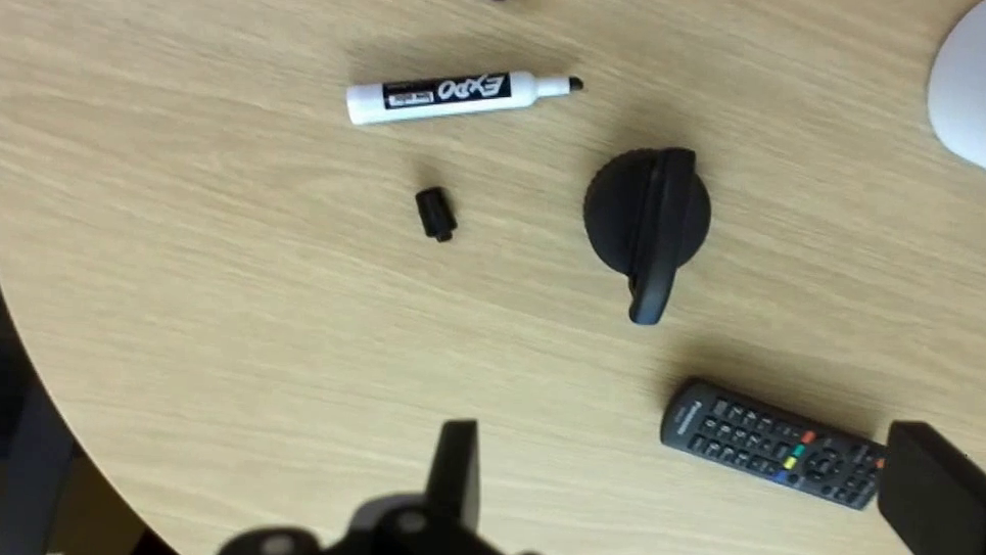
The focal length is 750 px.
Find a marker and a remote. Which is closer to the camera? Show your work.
Marker: at (465, 94), depth ≈ 37.1 cm
Remote: at (723, 426), depth ≈ 46.1 cm
Compare the depths: 37.1 < 46.1
Closer: marker
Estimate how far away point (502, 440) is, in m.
0.49
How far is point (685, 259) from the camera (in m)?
0.41
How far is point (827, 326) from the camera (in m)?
0.46
